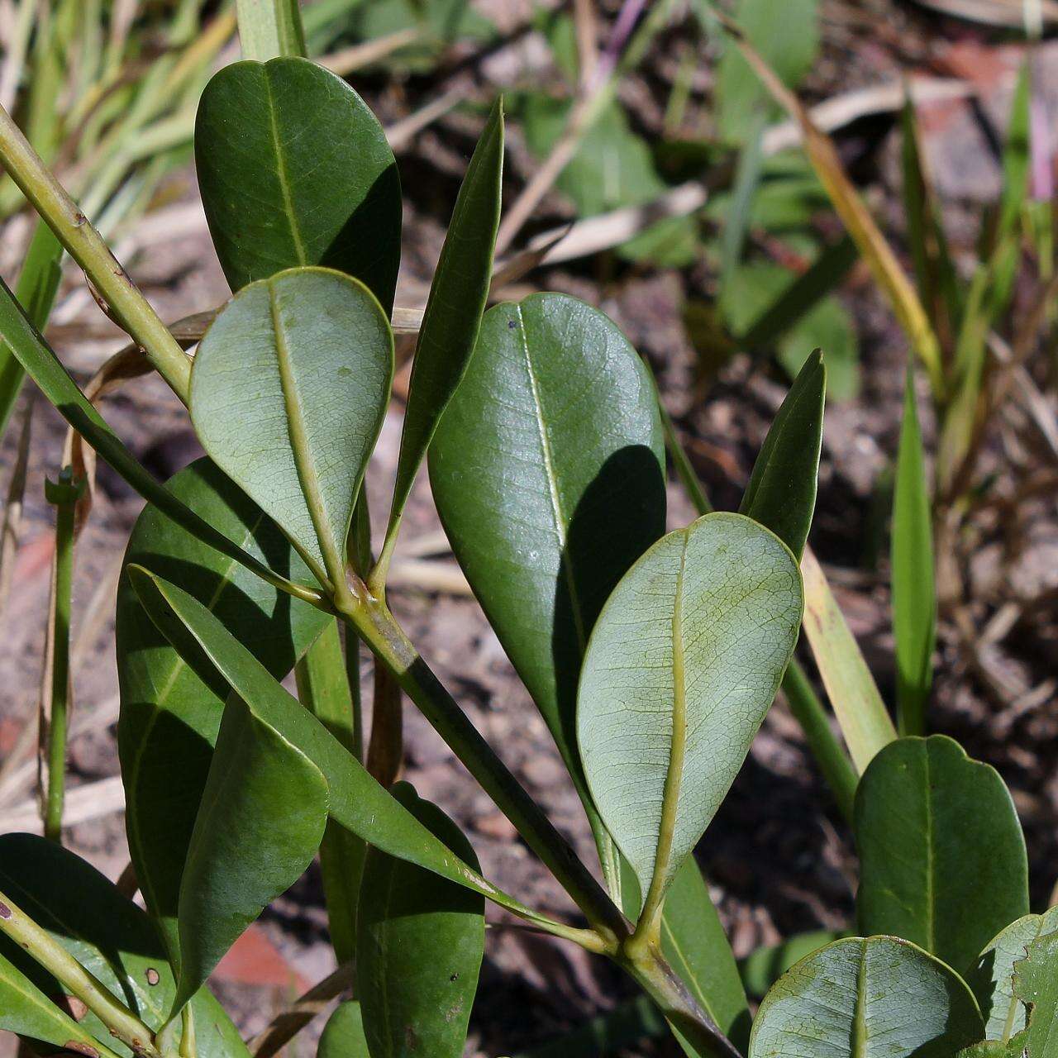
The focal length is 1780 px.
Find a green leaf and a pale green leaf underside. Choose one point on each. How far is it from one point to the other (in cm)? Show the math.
Green leaf: at (548, 484), depth: about 22.8 cm
Pale green leaf underside: at (684, 681), depth: about 20.4 cm
Difference across the image: about 2.8 cm
Depth difference = 22.8 - 20.4 = 2.4 cm
Distance = sqrt(difference across the image^2 + depth difference^2) = sqrt(2.8^2 + 2.4^2) = 3.7 cm
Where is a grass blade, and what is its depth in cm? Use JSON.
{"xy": [911, 571], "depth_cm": 35.0}
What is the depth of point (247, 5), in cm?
23.9
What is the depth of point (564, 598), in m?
0.225
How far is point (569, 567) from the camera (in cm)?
22.7
